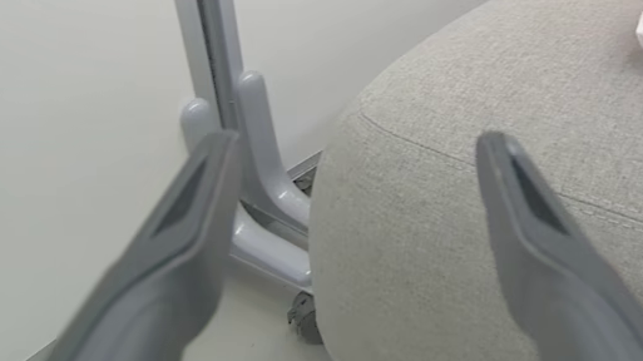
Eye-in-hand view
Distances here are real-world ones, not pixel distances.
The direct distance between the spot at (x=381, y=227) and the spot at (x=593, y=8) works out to 24 cm.
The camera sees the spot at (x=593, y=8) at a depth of 45 cm.
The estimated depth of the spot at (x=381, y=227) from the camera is 40 cm.
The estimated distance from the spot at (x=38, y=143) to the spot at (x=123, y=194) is 11 cm.
